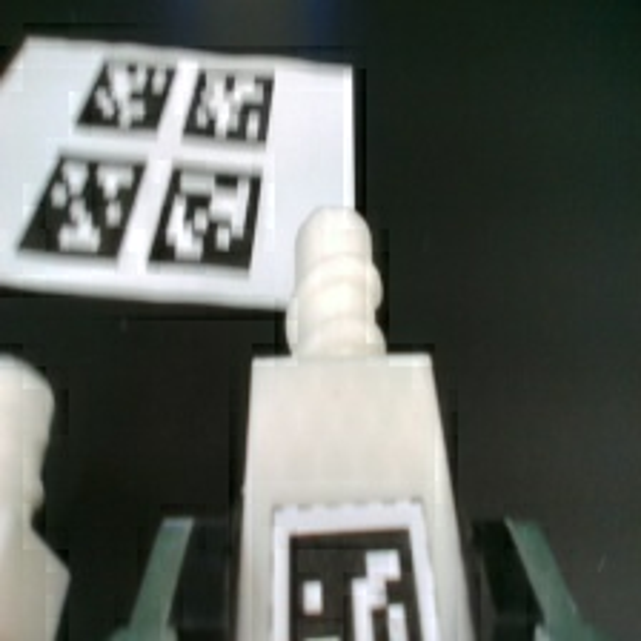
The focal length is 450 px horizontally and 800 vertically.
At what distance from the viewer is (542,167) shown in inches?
10.26

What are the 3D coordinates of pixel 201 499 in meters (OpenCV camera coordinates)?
(-0.044, 0.037, 0.160)

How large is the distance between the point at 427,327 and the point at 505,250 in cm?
5.5

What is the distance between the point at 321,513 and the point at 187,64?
0.858 feet

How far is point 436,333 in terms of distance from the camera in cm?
20.0

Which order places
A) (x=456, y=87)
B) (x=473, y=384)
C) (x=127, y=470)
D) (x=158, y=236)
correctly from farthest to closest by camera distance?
(x=456, y=87) > (x=158, y=236) > (x=473, y=384) > (x=127, y=470)

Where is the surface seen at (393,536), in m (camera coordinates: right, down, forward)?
(0.011, 0.020, 0.072)

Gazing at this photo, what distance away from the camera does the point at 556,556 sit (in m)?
0.157

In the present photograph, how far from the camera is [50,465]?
0.164 meters

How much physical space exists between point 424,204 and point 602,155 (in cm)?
11.7

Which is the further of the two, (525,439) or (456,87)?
(456,87)

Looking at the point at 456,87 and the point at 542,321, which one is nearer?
the point at 542,321

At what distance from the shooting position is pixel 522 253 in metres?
0.227

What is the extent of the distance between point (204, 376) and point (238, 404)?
0.056 ft

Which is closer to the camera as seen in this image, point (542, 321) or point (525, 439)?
point (525, 439)

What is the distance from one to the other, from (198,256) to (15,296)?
0.078 meters

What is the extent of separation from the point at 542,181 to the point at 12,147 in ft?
0.956

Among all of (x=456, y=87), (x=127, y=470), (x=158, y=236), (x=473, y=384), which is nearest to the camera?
(x=127, y=470)

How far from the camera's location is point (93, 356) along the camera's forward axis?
18.6cm

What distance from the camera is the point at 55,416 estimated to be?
17.3 centimetres

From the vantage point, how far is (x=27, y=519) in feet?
0.443

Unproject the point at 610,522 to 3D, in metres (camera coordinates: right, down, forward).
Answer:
(0.103, 0.042, 0.164)

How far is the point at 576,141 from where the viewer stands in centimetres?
27.5
